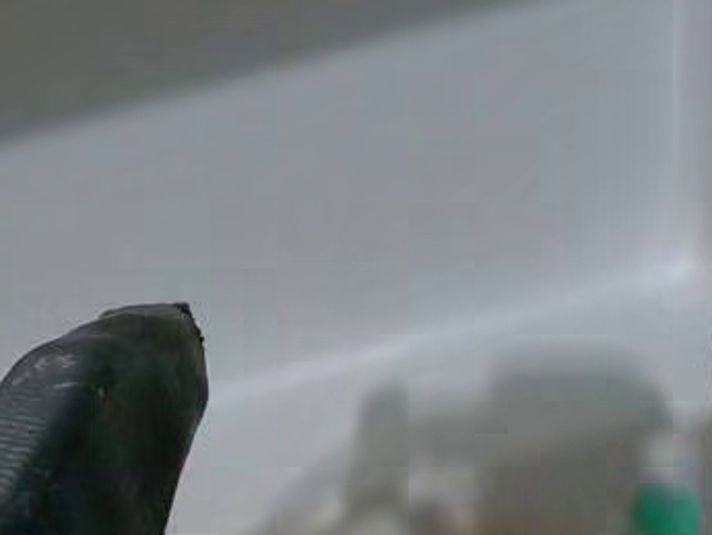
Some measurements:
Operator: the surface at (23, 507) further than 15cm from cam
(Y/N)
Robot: N
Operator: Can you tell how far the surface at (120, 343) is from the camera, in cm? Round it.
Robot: 9
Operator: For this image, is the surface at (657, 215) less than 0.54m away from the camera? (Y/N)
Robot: Y
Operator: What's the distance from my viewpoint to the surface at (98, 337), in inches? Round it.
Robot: 3
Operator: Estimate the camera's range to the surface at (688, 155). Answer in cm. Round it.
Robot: 33
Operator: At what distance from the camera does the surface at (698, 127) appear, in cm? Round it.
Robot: 32
